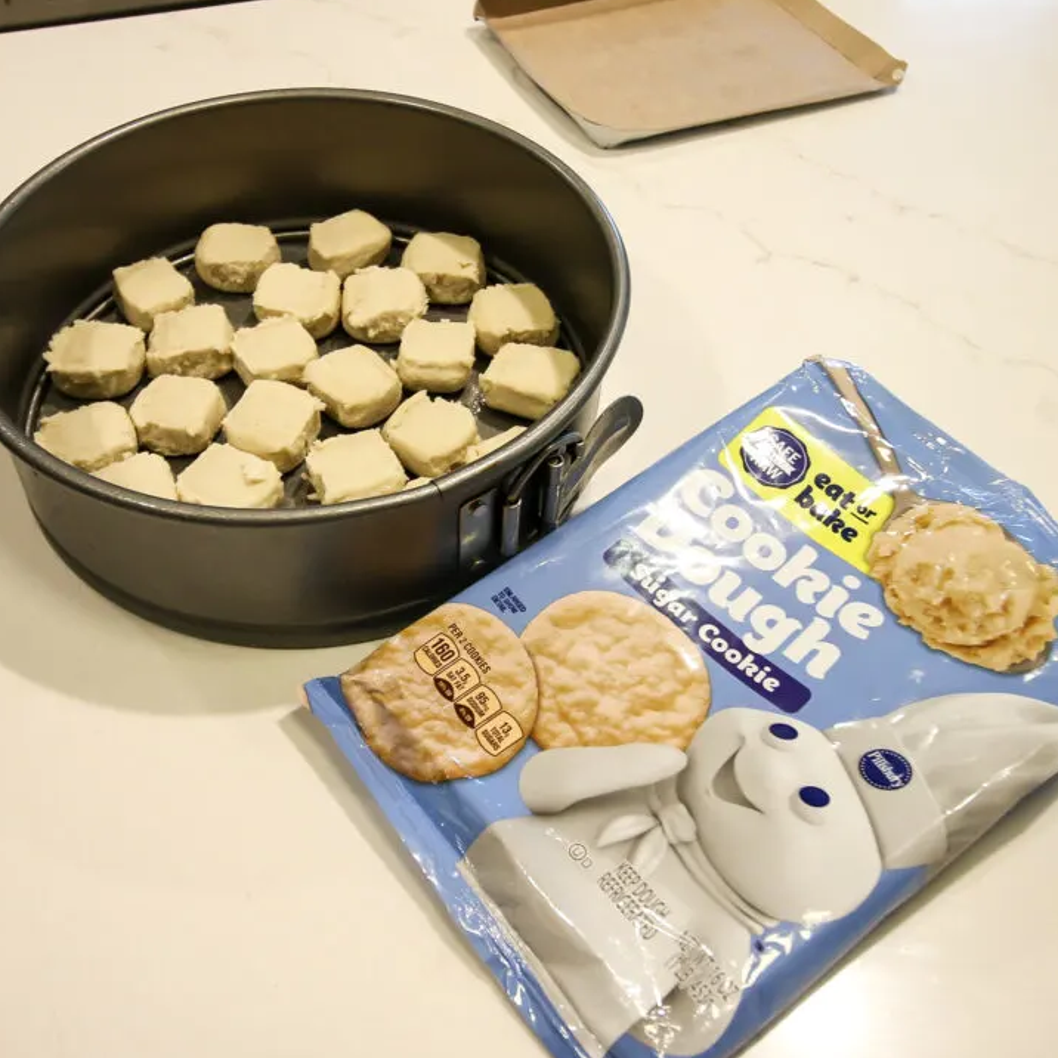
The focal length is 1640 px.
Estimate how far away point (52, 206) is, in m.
0.599
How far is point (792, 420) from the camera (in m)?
0.594
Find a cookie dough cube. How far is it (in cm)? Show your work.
Pixel: (232, 479)
Endpoints: (176, 480), (284, 480)
Apparent size = 284 - 176 = 108 px
Physical size: about 3.7 cm
Depth = focal length * physical size / apparent size = 1640 * 3.7 / 108 = 56.2 cm
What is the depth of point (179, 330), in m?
0.612
